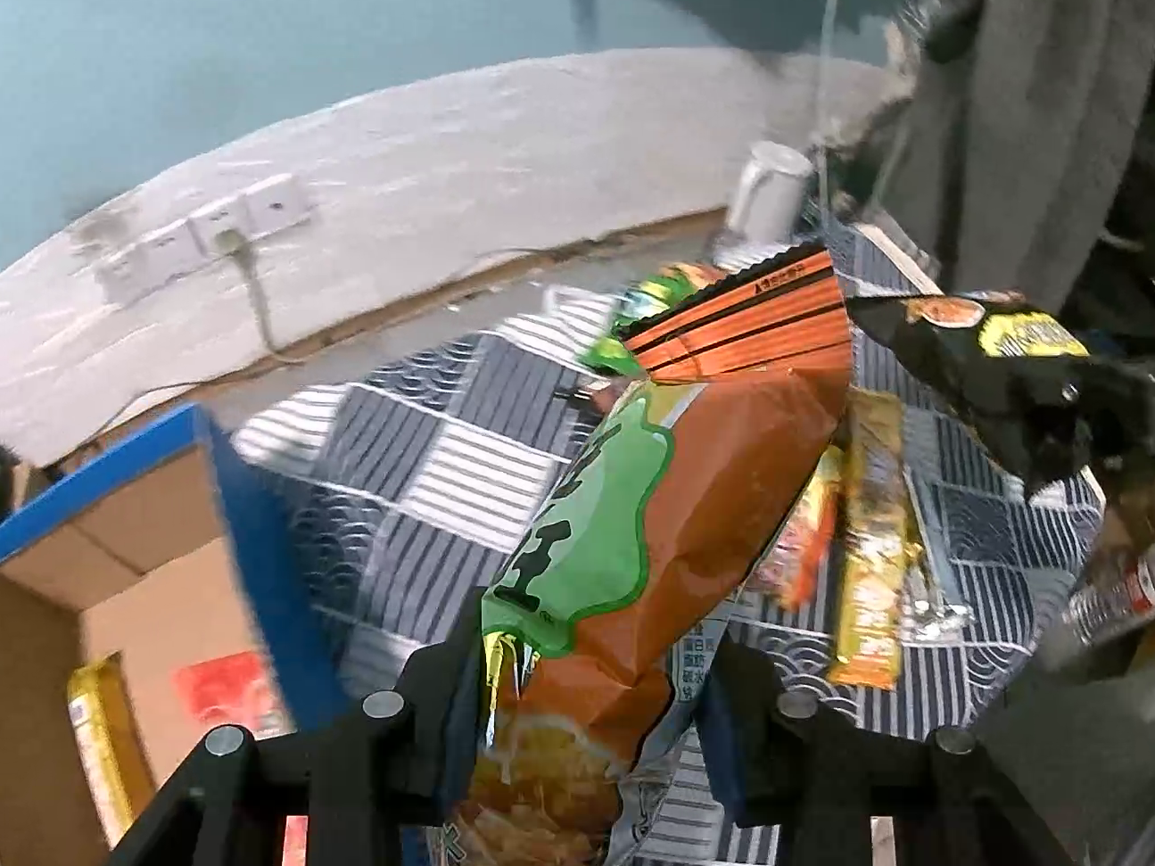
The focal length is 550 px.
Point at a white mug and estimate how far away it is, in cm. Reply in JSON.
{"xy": [769, 193], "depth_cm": 86.7}
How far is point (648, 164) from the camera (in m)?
0.901
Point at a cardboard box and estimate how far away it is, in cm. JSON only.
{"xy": [154, 556], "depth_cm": 27.6}
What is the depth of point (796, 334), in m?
0.080
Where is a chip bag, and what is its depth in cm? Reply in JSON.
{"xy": [600, 637], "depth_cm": 8.2}
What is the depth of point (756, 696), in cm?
8.1
